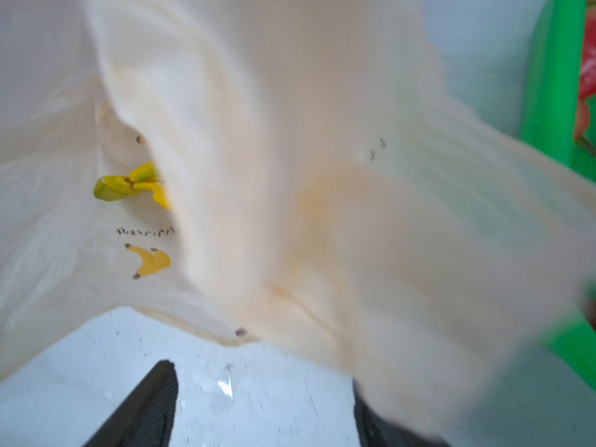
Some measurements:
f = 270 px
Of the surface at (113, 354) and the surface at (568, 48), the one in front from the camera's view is the surface at (568, 48).
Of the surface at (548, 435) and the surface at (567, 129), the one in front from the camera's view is the surface at (567, 129).
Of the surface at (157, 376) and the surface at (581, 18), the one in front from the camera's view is the surface at (157, 376).
